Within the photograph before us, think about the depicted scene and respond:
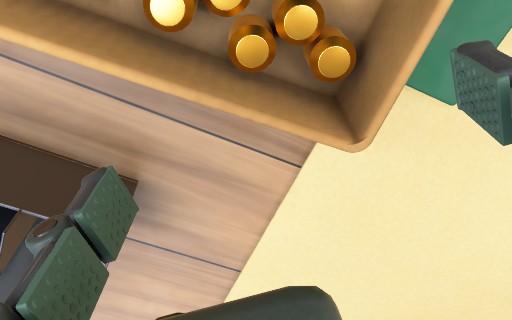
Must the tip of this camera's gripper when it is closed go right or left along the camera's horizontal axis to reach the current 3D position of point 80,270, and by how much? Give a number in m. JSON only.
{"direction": "left", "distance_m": 0.067}

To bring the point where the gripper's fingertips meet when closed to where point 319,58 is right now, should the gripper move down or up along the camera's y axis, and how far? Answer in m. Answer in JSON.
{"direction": "up", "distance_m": 0.057}

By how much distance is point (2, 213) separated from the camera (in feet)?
1.144

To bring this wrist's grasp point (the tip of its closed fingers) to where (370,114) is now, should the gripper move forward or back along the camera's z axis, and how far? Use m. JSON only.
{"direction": "forward", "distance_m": 0.090}

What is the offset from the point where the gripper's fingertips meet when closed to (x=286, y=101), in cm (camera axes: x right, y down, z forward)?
(1.1, -3.0, 11.2)

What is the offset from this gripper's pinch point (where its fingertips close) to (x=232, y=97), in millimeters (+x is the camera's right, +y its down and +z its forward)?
(-23, -28, 82)

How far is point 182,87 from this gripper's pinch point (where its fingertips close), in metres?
0.093

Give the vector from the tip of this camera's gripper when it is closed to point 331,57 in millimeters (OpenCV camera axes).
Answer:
(41, -58, 108)

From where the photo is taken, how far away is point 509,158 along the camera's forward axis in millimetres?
386

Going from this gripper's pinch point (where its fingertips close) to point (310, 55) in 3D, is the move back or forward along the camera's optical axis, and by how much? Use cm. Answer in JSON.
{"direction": "forward", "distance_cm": 11.2}

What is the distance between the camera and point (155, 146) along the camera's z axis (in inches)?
14.55

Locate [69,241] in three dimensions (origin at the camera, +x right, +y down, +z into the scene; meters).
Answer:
(-0.061, 0.027, 0.139)

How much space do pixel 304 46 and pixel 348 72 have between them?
1.59 inches

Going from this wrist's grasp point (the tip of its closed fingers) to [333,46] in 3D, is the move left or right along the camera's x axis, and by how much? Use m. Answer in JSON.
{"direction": "right", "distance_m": 0.041}

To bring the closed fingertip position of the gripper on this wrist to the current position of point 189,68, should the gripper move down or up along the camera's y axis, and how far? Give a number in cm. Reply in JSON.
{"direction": "up", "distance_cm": 4.9}

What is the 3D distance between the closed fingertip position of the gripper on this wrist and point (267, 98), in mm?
108

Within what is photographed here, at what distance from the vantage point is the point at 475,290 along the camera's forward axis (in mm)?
472

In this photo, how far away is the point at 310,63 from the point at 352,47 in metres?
0.029

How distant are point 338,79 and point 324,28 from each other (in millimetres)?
38

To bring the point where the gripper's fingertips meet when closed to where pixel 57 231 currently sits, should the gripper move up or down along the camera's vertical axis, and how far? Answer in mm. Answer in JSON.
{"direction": "down", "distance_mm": 33}
